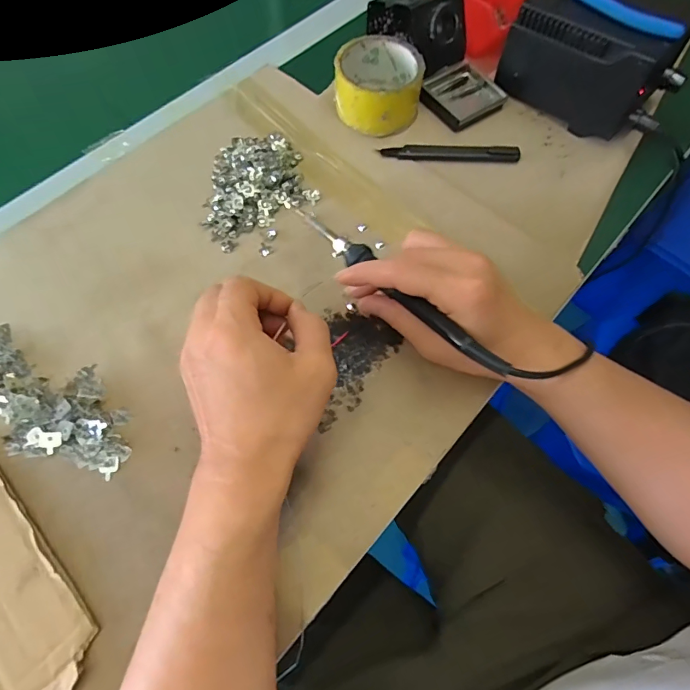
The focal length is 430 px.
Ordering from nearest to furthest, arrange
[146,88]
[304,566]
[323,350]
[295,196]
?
[323,350], [304,566], [295,196], [146,88]

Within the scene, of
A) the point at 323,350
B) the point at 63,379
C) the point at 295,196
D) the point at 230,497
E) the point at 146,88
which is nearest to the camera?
the point at 230,497

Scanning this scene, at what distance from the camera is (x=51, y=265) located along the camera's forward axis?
0.370 meters

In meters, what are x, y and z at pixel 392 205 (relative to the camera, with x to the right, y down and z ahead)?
(0.045, -0.132, 0.410)

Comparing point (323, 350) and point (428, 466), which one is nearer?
point (323, 350)

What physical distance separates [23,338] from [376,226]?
1.012ft

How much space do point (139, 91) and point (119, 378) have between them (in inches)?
42.79

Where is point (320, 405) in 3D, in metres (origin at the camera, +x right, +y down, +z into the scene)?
(-0.014, 0.035, 0.249)

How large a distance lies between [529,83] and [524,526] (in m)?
0.431

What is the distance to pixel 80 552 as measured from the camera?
286 mm

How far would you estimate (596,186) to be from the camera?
16.58 inches

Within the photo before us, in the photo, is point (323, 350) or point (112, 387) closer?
point (323, 350)

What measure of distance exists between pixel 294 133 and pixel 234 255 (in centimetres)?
15.3

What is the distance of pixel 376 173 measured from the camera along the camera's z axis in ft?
1.376

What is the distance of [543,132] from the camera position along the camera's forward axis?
1.478 feet

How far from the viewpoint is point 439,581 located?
0.438 metres

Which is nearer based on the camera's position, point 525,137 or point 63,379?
point 63,379

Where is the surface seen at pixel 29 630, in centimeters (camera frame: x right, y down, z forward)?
(-19.3, 17.4, 26.5)

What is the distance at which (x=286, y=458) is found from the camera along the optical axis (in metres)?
0.244

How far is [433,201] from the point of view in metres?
0.412

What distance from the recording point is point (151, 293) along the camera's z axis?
36.8cm

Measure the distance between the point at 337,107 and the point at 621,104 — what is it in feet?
0.883

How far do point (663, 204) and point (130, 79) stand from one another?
132.6cm
